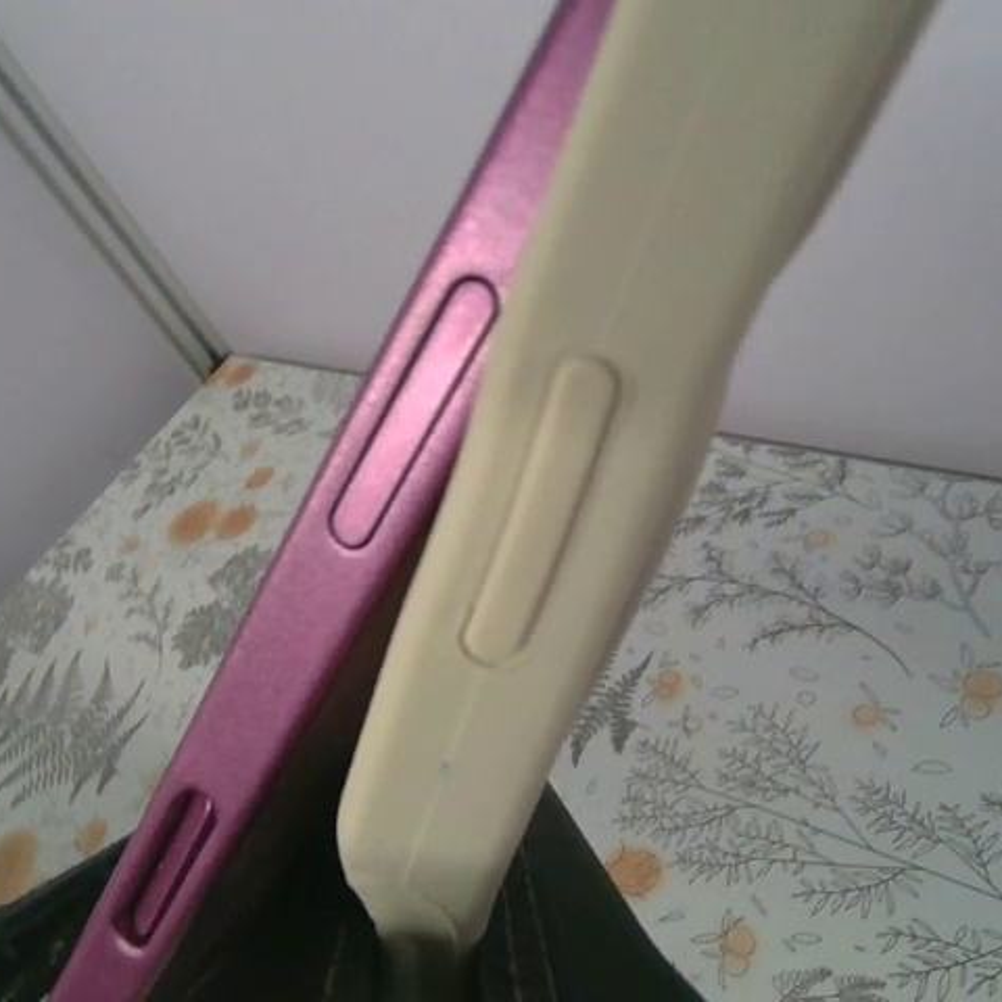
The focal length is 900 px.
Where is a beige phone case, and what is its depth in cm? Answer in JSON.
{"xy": [737, 84], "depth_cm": 3.8}
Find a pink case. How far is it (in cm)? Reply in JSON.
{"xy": [264, 746], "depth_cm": 6.0}
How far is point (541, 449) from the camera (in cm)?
4.6
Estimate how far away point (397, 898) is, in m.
0.060
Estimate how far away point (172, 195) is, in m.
0.634
